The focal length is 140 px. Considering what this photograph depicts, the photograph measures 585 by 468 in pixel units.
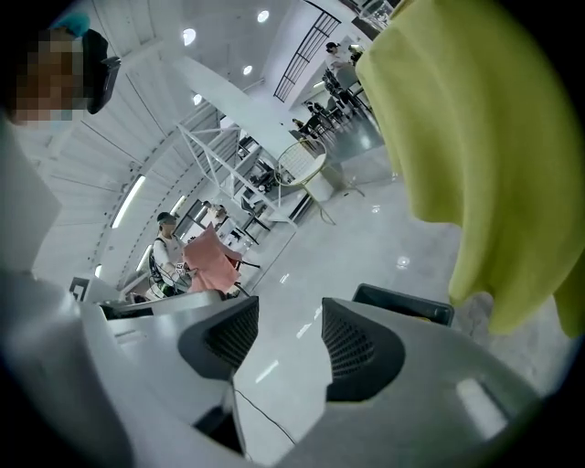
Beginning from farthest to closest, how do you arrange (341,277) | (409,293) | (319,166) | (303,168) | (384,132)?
1. (303,168)
2. (319,166)
3. (341,277)
4. (409,293)
5. (384,132)

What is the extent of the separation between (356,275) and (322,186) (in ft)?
3.76

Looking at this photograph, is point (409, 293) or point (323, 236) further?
point (323, 236)

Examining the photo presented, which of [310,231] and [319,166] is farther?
[310,231]

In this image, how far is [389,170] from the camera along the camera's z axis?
90.7 centimetres

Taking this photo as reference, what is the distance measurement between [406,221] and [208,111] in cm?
234.5

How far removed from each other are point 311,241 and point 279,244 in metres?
0.65

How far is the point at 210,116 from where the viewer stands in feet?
4.64

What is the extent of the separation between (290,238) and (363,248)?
102.5 centimetres

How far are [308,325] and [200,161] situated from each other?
2897mm

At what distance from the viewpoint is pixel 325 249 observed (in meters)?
1.08

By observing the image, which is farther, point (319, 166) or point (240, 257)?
point (240, 257)

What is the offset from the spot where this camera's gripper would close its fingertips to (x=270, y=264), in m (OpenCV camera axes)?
(-0.224, 0.373, 1.559)

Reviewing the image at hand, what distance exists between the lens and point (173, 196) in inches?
153.77

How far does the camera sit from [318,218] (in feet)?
4.92

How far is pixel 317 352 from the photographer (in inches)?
22.86

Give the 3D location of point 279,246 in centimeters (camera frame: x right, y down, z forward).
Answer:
(-12.7, 21.7, 182.5)

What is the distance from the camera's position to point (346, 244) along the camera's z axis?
944 millimetres

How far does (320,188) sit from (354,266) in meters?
1.07

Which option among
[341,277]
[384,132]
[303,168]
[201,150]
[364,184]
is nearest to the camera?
[384,132]

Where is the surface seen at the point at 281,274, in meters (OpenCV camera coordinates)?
(-0.067, 0.440, 1.322)

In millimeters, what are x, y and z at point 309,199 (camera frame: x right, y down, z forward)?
(281, -414, 1842)

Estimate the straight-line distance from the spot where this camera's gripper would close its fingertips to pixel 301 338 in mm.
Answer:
854

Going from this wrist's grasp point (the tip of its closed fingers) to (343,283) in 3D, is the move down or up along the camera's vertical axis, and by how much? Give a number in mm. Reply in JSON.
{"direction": "down", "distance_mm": 267}

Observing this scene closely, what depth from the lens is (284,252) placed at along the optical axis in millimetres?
1594

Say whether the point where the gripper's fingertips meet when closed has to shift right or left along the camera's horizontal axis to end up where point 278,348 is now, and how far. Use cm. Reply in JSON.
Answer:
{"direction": "left", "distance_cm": 6.3}

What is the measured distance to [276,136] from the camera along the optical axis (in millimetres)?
1326
